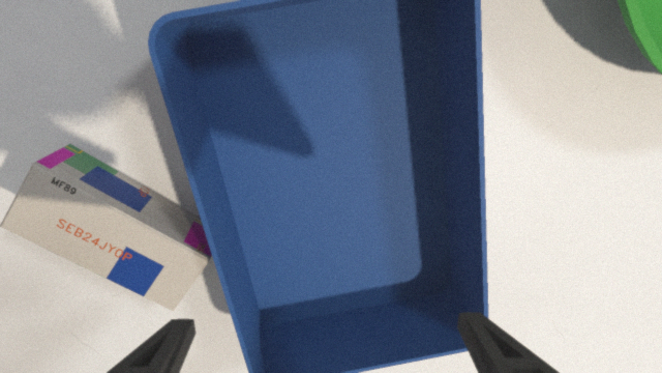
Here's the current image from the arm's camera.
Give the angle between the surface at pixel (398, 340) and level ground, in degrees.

90

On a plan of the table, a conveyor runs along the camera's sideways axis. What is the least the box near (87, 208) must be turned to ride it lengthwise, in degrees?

36

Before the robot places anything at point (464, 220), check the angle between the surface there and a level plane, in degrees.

90

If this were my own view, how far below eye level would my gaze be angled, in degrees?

68

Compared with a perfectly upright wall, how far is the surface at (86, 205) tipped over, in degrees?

90

